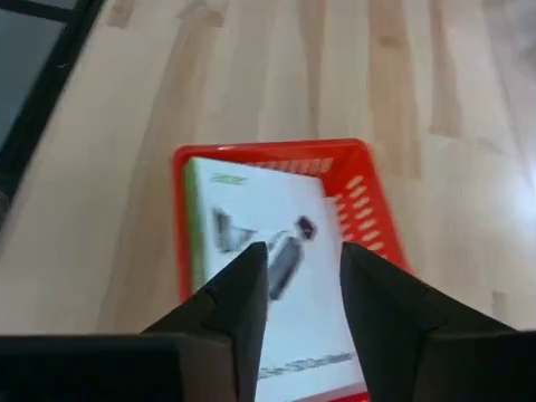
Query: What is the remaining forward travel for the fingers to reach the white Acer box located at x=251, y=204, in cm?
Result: 9.5 cm
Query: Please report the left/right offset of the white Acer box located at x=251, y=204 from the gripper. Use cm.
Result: Left: 2.4 cm
